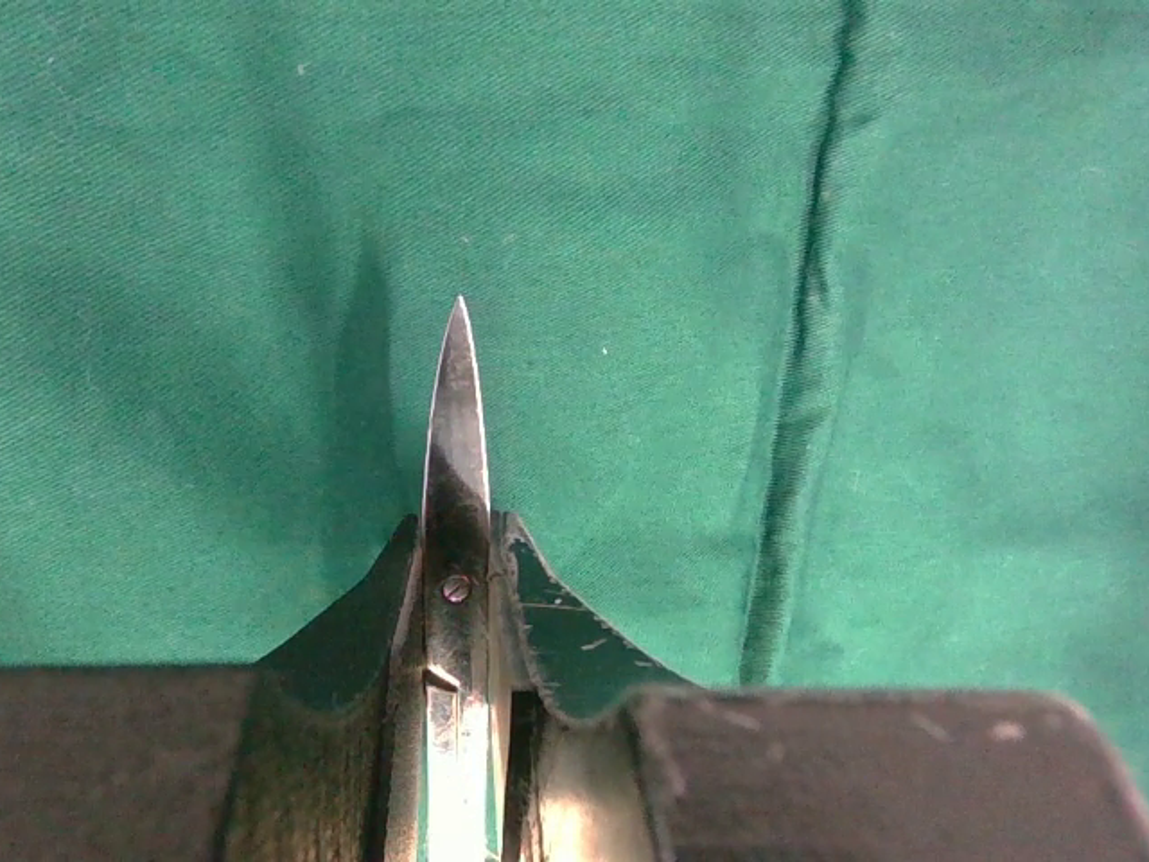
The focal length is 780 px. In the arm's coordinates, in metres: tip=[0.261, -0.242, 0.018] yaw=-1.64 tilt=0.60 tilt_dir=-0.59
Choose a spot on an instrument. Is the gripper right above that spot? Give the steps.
Instrument: pixel (455, 728)
Spot straight below the gripper: (455, 525)
Error right in the picture ≈ -0.009 m
Error up in the picture ≈ -0.024 m
Picture right, in the arm's axes = (cos(yaw), sin(yaw)) = (cos(-1.64), sin(-1.64)) = (-0.069, -0.998)
Picture up, in the arm's axes = (-sin(yaw), cos(yaw)) = (0.998, -0.069)
Move = error right × picture right + error up × picture up = -0.009 × (-0.069, -0.998) + (-0.024) × (0.998, -0.069) = (-0.023, 0.011) m
Goal = tip + move = (0.261, -0.242) + (-0.023, 0.011) = (0.238, -0.231) m
Distance to move = √((-0.023)² + 0.011²) = 0.025 m
Lined up (within 0.02 m)? 0.025 ≥ 0.02, so no
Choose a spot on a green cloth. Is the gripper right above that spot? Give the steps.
Green cloth: pixel (101, 232)
Spot straight below the gripper: (455, 525)
Error right in the picture ≈ -0.056 m
Error up in the picture ≈ 0.057 m
Picture right, in the arm's axes = (cos(yaw), sin(yaw)) = (cos(-1.64), sin(-1.64)) = (-0.069, -0.998)
Picture up, in the arm's axes = (-sin(yaw), cos(yaw)) = (0.998, -0.069)
Move = error right × picture right + error up × picture up = -0.056 × (-0.069, -0.998) + 0.057 × (0.998, -0.069) = (0.061, 0.052) m
Goal = tip + move = (0.261, -0.242) + (0.061, 0.052) = (0.322, -0.190) m
Distance to move = √(0.061² + 0.052²) = 0.080 m
Lined up (within 0.02 m)? 0.080 ≥ 0.02, so no
